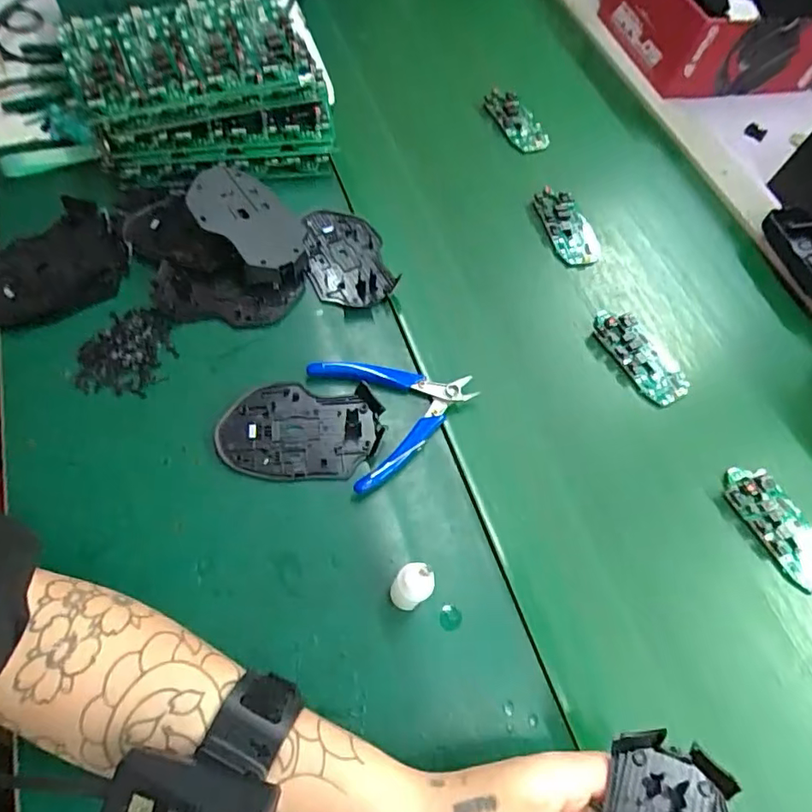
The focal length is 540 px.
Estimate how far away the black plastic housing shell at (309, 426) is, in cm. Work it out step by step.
Opposite edges: (214, 431), (385, 431)
Actual size ≈ 12.5 cm
Apparent size = 385 − 214 = 171 px
Depth = focal length × actual size / apparent size = 540 × 12.5 / 171 = 39.5 cm
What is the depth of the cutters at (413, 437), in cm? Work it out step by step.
Opposite edges: (307, 377), (471, 377)
Actual size ≈ 12.4 cm
Apparent size = 471 − 307 = 164 px
Depth = focal length × actual size / apparent size = 540 × 12.4 / 164 = 40.8 cm
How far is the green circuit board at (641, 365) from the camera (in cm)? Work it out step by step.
Opposite edges: (604, 311), (677, 401)
Actual size ≈ 10.1 cm
Apparent size = √((677 − 604)² + (401 − 311)²) = 116 px
Depth = focal length × actual size / apparent size = 540 × 10.1 / 116 = 47.0 cm
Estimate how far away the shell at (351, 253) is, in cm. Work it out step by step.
Opposite edges: (349, 213), (349, 308)
Actual size ≈ 8.3 cm
Apparent size = 308 − 213 = 95 px
Depth = focal length × actual size / apparent size = 540 × 8.3 / 95 = 47.2 cm
